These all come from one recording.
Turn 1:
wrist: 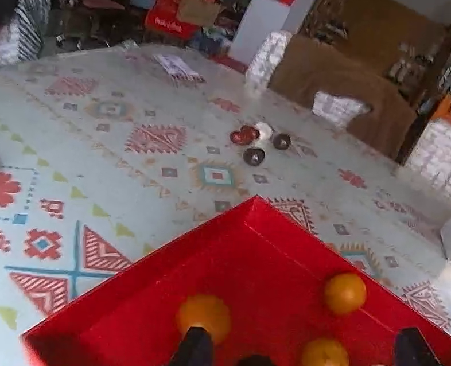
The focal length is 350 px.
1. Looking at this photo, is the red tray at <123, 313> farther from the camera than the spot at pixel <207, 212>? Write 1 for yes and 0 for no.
0
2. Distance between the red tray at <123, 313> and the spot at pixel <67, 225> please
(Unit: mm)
97mm
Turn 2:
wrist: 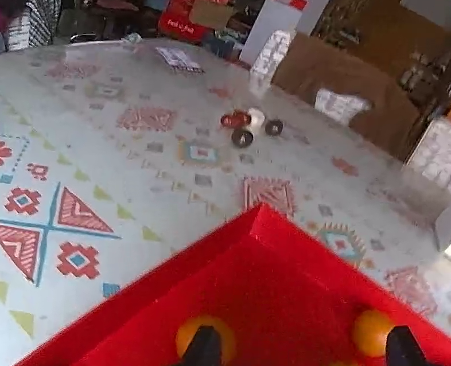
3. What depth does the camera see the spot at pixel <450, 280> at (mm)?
364mm
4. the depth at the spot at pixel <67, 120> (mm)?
381mm
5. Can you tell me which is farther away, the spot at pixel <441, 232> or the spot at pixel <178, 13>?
the spot at pixel <178, 13>
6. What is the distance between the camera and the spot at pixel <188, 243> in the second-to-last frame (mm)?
261mm
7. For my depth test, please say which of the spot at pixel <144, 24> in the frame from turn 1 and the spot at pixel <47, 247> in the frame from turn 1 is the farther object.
the spot at pixel <144, 24> in the frame from turn 1
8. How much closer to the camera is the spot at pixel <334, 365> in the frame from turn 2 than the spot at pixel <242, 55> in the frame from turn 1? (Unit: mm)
2483mm
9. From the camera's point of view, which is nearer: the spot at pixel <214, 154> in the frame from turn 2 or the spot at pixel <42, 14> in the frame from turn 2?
the spot at pixel <214, 154> in the frame from turn 2
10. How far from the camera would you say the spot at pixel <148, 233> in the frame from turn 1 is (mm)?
293mm
